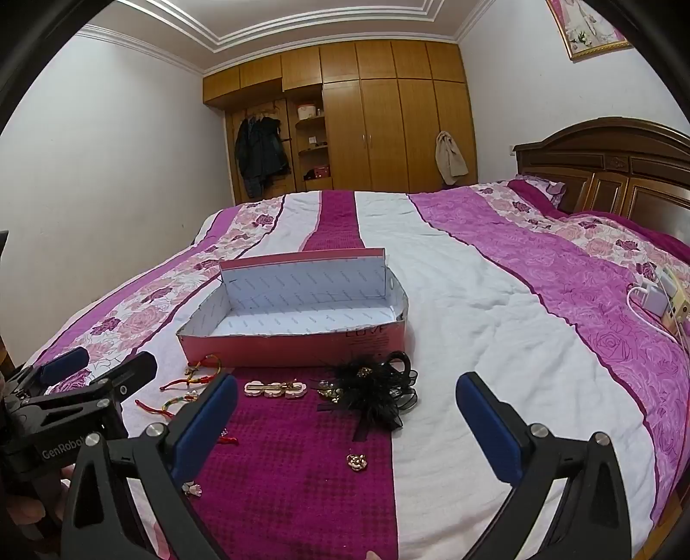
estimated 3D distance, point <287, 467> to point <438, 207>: 118.7 centimeters
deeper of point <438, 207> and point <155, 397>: Point <438, 207>
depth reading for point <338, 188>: 255.4 centimeters
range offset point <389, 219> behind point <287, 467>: 91.3 centimeters
